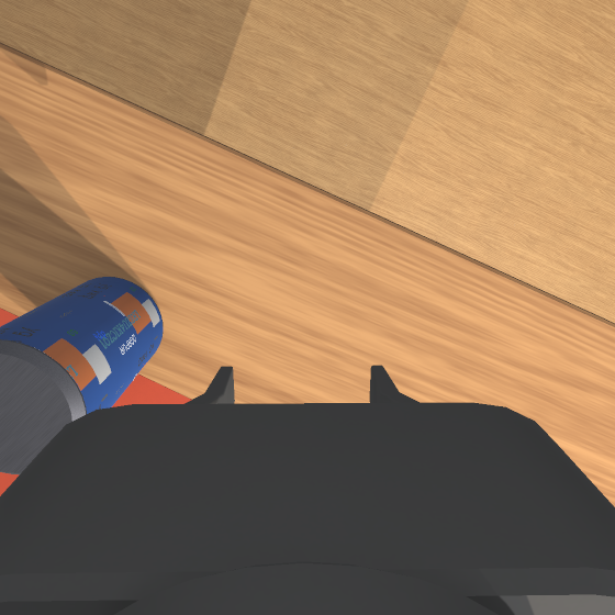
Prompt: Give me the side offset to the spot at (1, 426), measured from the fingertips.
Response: Left 12.9 cm.

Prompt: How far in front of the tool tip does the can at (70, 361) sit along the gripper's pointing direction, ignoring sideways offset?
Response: 4.0 cm.

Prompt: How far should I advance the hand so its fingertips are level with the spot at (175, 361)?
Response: 15.0 cm.

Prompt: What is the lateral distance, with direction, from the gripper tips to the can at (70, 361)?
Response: Left 10.1 cm.

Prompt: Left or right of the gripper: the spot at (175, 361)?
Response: Left.

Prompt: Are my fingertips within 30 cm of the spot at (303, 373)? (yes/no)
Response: Yes.

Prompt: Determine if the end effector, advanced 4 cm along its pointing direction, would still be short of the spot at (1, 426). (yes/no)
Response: No.

